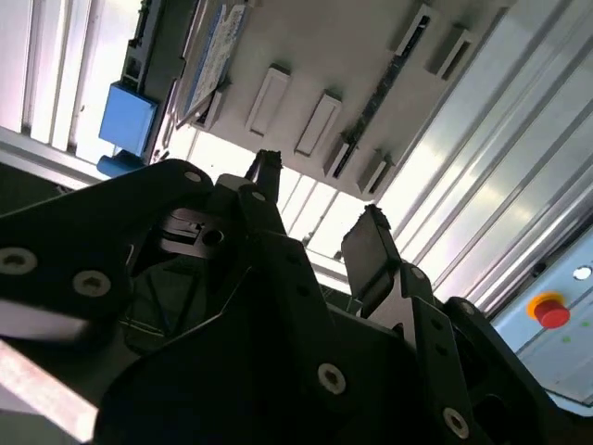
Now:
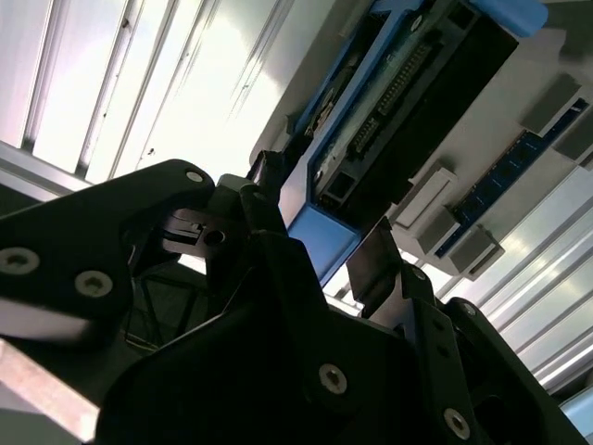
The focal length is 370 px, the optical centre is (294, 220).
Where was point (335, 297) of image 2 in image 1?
hidden
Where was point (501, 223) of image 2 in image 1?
[397, 146]
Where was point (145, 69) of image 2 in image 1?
[62, 34]
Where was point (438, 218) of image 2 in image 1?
[337, 144]
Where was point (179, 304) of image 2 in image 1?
[183, 290]
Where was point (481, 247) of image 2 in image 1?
[376, 167]
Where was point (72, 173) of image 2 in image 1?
[20, 134]
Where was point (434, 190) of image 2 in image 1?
[324, 117]
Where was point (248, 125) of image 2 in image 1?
hidden
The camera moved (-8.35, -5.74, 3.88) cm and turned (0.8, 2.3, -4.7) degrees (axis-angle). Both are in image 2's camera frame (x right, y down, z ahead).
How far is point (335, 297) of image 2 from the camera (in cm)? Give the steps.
Same point in image 1: hidden, so can't triangulate
Depth ≈ 34.2 cm
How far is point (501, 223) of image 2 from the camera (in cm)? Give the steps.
Same point in image 1: (397, 146)
Lens distortion: small
Without the rotation = (397, 146) rotated by (-0.8, -2.3, 4.7) degrees = (386, 160)
Shift in x = 386 − 501 = -115 px
Pixels from centre = 386 − 294 = 92 px
Depth = (focal length × move right − pixels from centre × move ahead) / shift = (370 × (-8.35) − 92 × 3.88) / (-115) = (-3089.5 − 356.96) / (-115) = -3446.46 / (-115) = 30.0 cm
